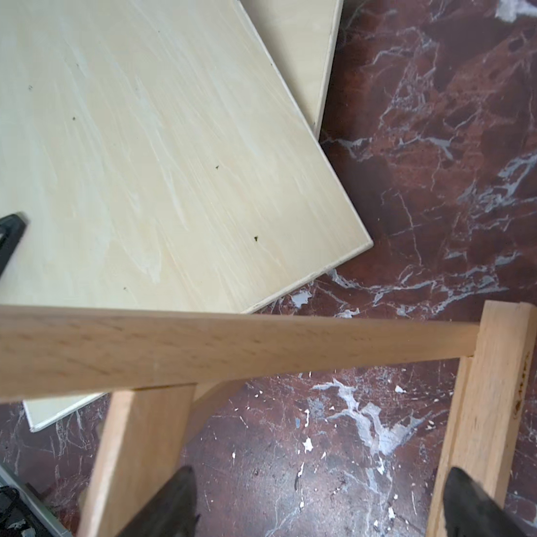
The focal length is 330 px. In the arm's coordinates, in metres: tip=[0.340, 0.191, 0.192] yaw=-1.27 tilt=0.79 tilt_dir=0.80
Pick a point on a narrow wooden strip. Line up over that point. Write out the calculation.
Narrow wooden strip: at (488, 414)
Spot straight below the gripper: (421, 411)
Gap right in the image: about 0.047 m
Gap up in the image: about 0.006 m
Image right, in the arm's axes = (cos(yaw), sin(yaw)) = (cos(-1.27), sin(-1.27)) = (0.296, -0.955)
Image up, in the arm's axes = (-sin(yaw), cos(yaw)) = (0.955, 0.296)
Move = gap right * image right + gap up * image up = 0.047 * (0.296, -0.955) + 0.006 * (0.955, 0.296) = (0.020, -0.043) m
New position = tip + move = (0.340, 0.191) + (0.020, -0.043) = (0.360, 0.148) m
Length of the move = sqrt(0.020^2 + (-0.043)^2) = 0.047 m
Already lined up (within 0.02 m)? 0.047 >= 0.02, so no
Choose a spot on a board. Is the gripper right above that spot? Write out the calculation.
Board: at (122, 130)
Spot straight below the gripper: (421, 411)
Gap right in the image: about -0.218 m
Gap up in the image: about 0.215 m
Image right, in the arm's axes = (cos(yaw), sin(yaw)) = (cos(-1.27), sin(-1.27)) = (0.296, -0.955)
Image up, in the arm's axes = (-sin(yaw), cos(yaw)) = (0.955, 0.296)
Move = gap right * image right + gap up * image up = -0.218 * (0.296, -0.955) + 0.215 * (0.955, 0.296) = (0.141, 0.272) m
New position = tip + move = (0.340, 0.191) + (0.141, 0.272) = (0.481, 0.463) m
Length of the move = sqrt(0.141^2 + 0.272^2) = 0.306 m
Lined up (within 0.02 m)? 0.306 >= 0.02, so no
